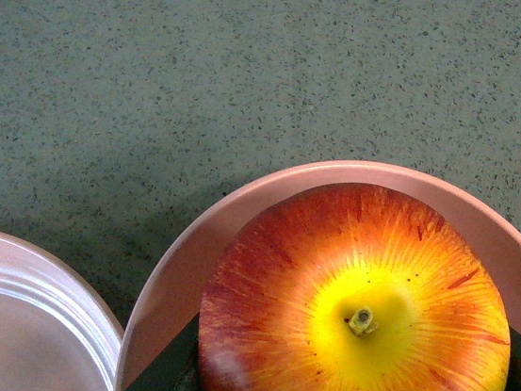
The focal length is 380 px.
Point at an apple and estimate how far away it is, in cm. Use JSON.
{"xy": [354, 327], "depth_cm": 7.2}
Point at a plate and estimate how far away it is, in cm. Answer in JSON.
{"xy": [61, 334], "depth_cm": 14.8}
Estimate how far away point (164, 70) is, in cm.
21.1
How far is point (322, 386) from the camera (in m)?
0.067
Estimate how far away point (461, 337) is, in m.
0.070
